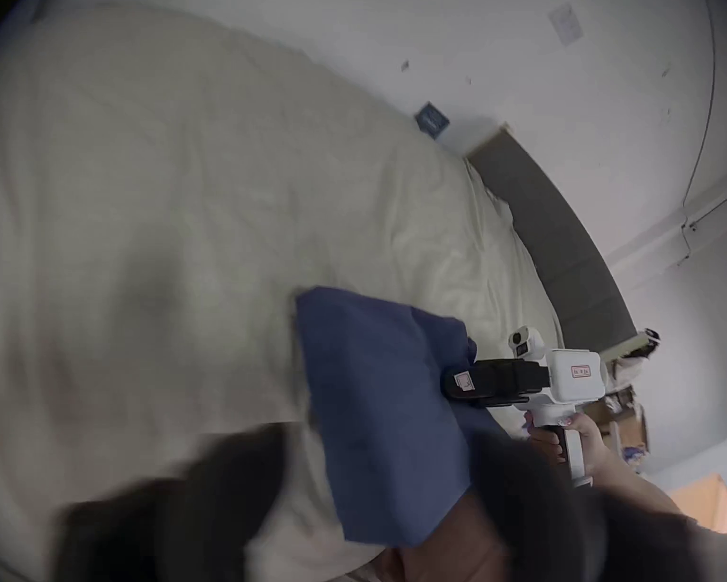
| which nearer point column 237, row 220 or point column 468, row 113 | point column 237, row 220 |
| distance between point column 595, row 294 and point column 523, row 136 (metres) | 1.065 |
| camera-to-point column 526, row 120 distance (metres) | 1.131 |
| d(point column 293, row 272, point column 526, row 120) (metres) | 1.626 |
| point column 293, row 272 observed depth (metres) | 0.220 |
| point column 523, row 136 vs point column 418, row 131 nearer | point column 418, row 131 |
